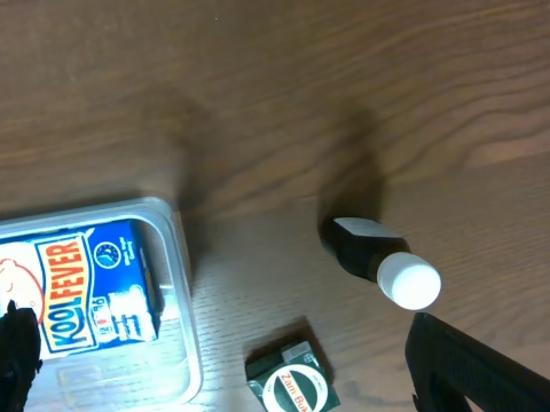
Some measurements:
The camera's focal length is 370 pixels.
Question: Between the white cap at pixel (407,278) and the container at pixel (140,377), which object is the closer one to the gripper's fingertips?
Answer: white cap

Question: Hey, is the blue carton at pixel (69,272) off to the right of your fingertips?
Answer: no

